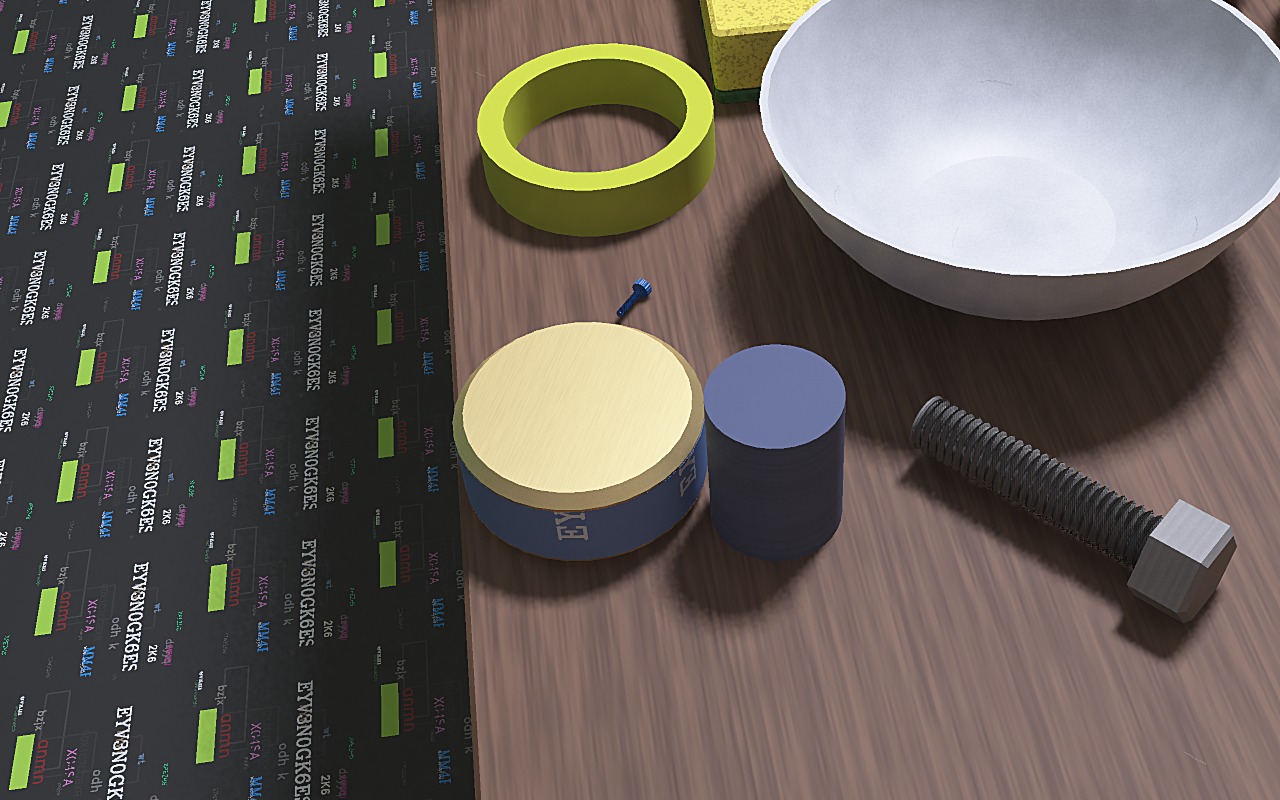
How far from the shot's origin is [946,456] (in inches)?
21.20

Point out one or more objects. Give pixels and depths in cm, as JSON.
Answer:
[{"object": "bolt", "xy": [1093, 514], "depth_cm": 51.0}, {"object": "cylinder", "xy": [775, 451], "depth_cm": 49.3}]

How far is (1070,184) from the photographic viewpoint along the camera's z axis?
25.34 inches

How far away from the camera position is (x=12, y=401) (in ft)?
5.331

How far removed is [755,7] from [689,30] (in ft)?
0.205

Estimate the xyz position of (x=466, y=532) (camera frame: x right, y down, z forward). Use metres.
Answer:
(-0.059, 0.045, 0.552)

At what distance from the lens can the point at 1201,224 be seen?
0.596m

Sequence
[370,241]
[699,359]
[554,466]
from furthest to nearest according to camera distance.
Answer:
[370,241] > [699,359] > [554,466]

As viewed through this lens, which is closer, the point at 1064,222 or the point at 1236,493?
the point at 1236,493

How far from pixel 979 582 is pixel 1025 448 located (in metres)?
0.046

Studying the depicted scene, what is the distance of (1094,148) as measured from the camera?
0.651 meters

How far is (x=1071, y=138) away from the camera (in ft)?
2.154

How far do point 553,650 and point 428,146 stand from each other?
140.6 cm

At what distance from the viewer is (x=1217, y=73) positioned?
2.029ft

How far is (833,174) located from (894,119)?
4.7 cm

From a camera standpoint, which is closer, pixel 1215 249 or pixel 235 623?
pixel 1215 249

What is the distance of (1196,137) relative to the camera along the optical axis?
62.3 cm

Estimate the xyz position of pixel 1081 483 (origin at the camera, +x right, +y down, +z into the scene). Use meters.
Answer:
(0.141, 0.027, 0.515)
